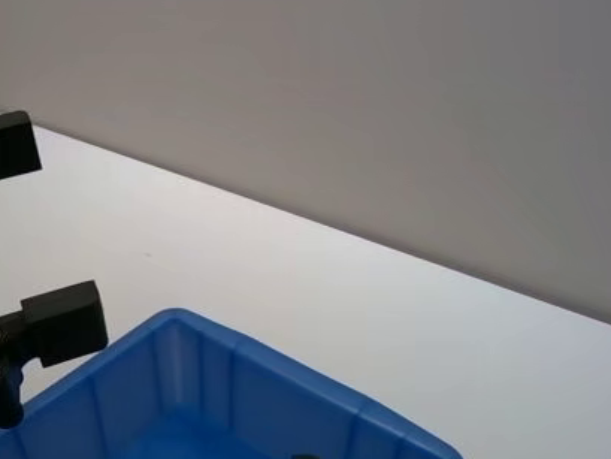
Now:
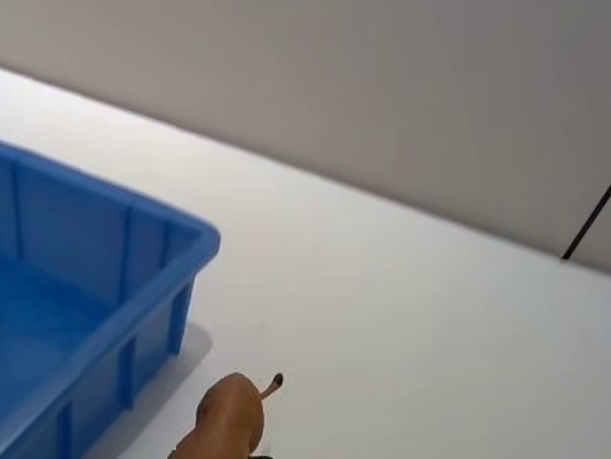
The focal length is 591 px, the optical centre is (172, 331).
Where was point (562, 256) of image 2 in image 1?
out of view
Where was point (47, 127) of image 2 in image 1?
[252, 253]
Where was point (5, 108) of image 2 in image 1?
[211, 230]
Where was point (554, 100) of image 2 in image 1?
out of view
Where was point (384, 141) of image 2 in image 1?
out of view
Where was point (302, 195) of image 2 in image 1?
[545, 336]
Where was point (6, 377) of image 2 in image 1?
out of view
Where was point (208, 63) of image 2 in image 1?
[429, 182]
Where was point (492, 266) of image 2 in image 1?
out of view
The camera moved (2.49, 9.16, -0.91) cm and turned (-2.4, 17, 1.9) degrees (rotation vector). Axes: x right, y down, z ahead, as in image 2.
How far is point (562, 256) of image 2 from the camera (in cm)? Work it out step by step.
Match in image 1: out of view, so can't triangulate
Estimated depth ≈ 46.5 cm
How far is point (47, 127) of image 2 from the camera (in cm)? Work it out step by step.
Match in image 1: (252, 253)
Lens distortion: small
Without the rotation = (252, 253) rotated by (2.4, -17, -1.9) degrees = (72, 227)
Disparity in y = 227 − 127 = 100 px
Pixels from centre = 227 − 331 = -104 px
Depth = (focal length × move down − pixels from centre × move ahead) ÷ disparity = (591 × 9.16 − (-104) × (-0.91)) ÷ 100 = (5413.56 − 94.64) ÷ 100 = 5318.92 ÷ 100 = 53.2 cm
